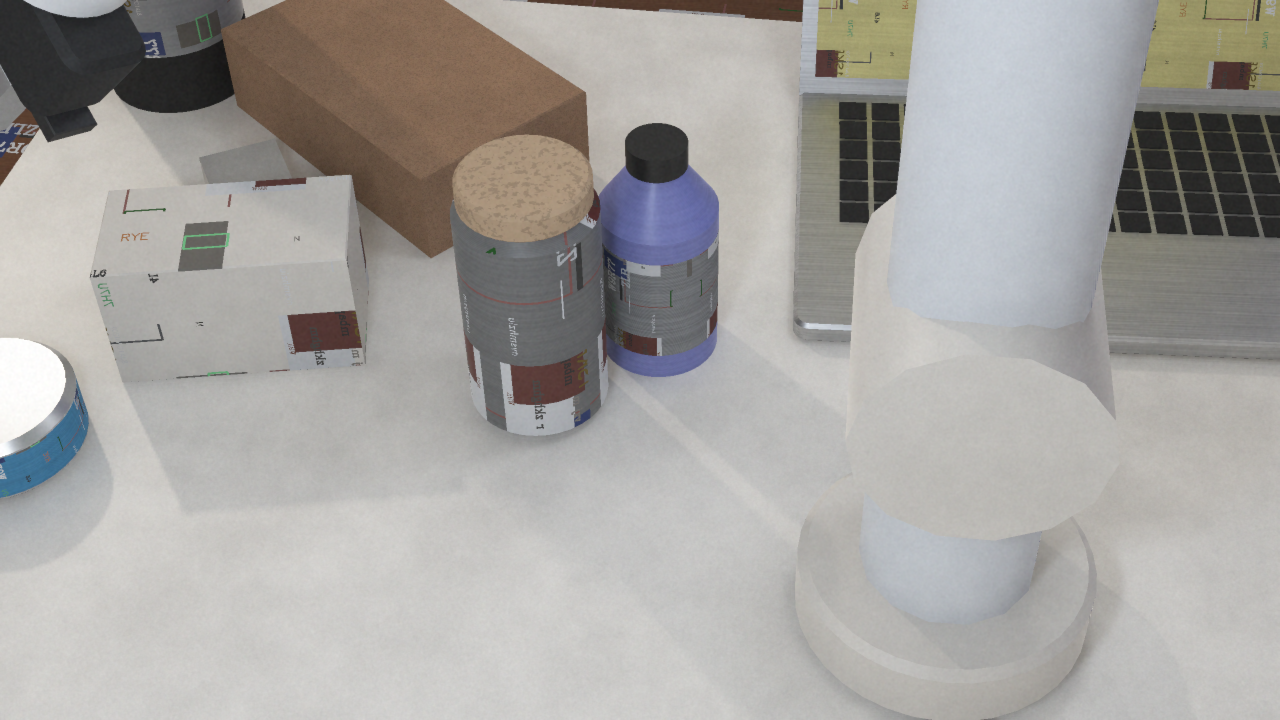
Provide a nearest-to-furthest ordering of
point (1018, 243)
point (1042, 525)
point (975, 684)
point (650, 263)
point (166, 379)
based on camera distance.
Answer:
point (1018, 243), point (1042, 525), point (975, 684), point (650, 263), point (166, 379)

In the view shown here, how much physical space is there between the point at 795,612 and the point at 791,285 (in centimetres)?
22.1

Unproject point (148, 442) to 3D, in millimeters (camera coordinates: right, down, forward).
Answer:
(-243, 41, 865)

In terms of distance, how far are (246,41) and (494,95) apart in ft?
0.521

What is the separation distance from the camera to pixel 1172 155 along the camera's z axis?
0.996m

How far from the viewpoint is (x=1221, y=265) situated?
3.041ft

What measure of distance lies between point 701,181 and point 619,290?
67 mm

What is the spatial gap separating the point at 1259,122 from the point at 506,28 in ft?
1.524

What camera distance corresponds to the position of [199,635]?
0.778 metres

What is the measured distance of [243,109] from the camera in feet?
3.487

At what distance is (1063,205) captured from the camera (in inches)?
22.80

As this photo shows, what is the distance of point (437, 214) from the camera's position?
37.23 inches

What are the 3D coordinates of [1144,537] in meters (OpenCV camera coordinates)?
(0.233, 0.082, 0.809)

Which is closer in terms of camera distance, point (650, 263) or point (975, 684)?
point (975, 684)

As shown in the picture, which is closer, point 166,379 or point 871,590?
point 871,590

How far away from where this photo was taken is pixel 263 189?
2.925ft

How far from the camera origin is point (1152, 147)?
1.000m
